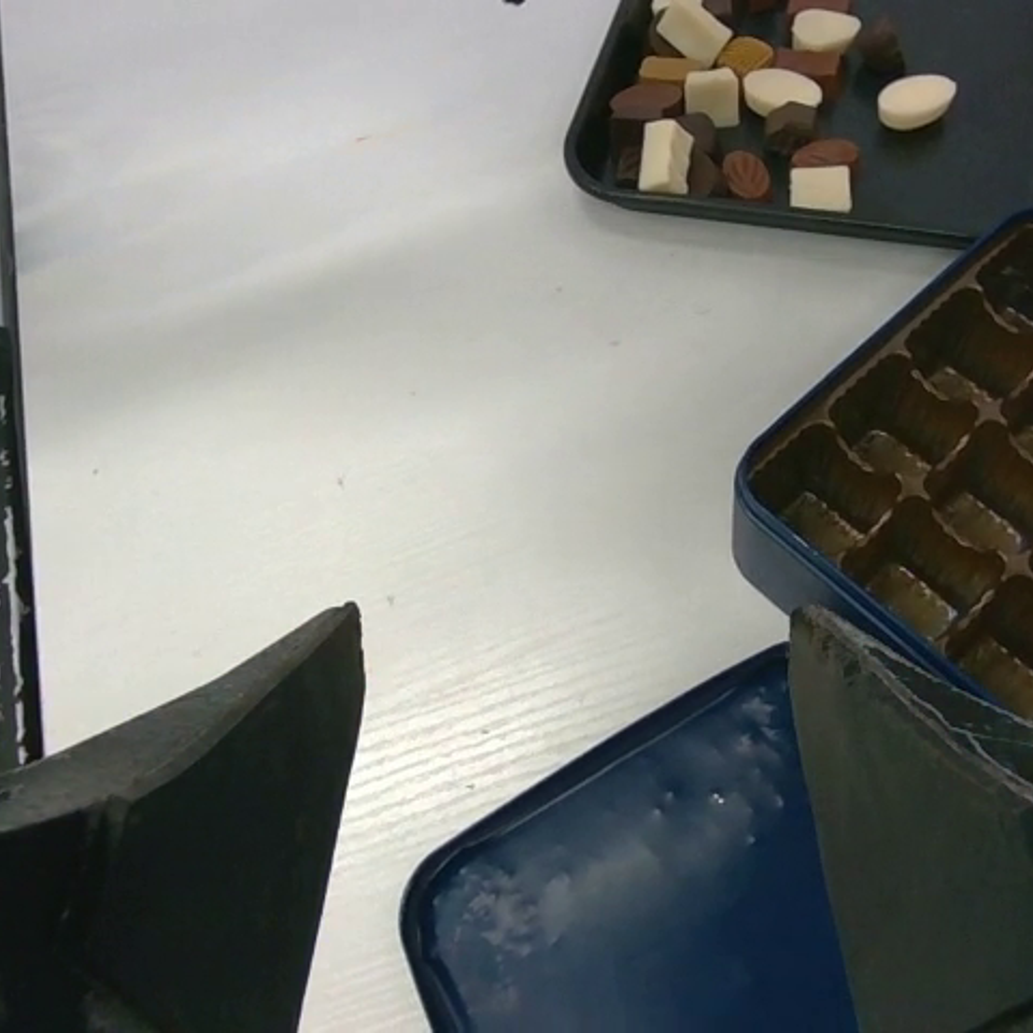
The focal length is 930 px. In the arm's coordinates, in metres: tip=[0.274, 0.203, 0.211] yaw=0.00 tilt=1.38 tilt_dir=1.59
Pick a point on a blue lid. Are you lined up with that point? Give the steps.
Blue lid: at (666, 883)
Going straight down, the gripper lands at: (639, 837)
Error right in the picture ≈ 0.009 m
Error up in the picture ≈ -0.016 m
Picture right, in the arm's axes = (cos(yaw), sin(yaw)) = (cos(0.00), sin(0.00)) = (1.000, 0.000)
Picture up, in the arm's axes = (-sin(yaw), cos(yaw)) = (0.000, 1.000)
Move = error right × picture right + error up × picture up = 0.009 × (1.000, 0.000) + (-0.016) × (0.000, 1.000) = (0.009, -0.016) m
Target = tip + move = (0.274, 0.203) + (0.009, -0.016) = (0.283, 0.187) m
Distance to move = √(0.009² + (-0.016)²) = 0.018 m
Lined up (within 0.02 m)? 0.018 < 0.02, so yes
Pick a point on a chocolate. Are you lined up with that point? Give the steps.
Chocolate: at (754, 97)
Going straight down, the gripper lands at: (639, 837)
Error right in the picture ≈ 0.069 m
Error up in the picture ≈ 0.352 m
Picture right, in the arm's axes = (cos(yaw), sin(yaw)) = (cos(0.00), sin(0.00)) = (1.000, 0.000)
Picture up, in the arm's axes = (-sin(yaw), cos(yaw)) = (0.000, 1.000)
Move = error right × picture right + error up × picture up = 0.069 × (1.000, 0.000) + 0.352 × (0.000, 1.000) = (0.069, 0.352) m
Target = tip + move = (0.274, 0.203) + (0.069, 0.352) = (0.343, 0.555) m
Distance to move = √(0.069² + 0.352²) = 0.359 m
Lined up (within 0.02 m)? 0.359 ≥ 0.02, so no
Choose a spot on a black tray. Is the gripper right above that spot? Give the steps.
Black tray: at (1010, 151)
Going straight down, the gripper lands at: (639, 837)
Error right in the picture ≈ 0.190 m
Error up in the picture ≈ 0.315 m
Picture right, in the arm's axes = (cos(yaw), sin(yaw)) = (cos(0.00), sin(0.00)) = (1.000, 0.000)
Picture up, in the arm's axes = (-sin(yaw), cos(yaw)) = (0.000, 1.000)
Move = error right × picture right + error up × picture up = 0.190 × (1.000, 0.000) + 0.315 × (0.000, 1.000) = (0.190, 0.315) m
Target = tip + move = (0.274, 0.203) + (0.190, 0.315) = (0.464, 0.518) m
Distance to move = √(0.190² + 0.315²) = 0.368 m
Lined up (within 0.02 m)? 0.368 ≥ 0.02, so no
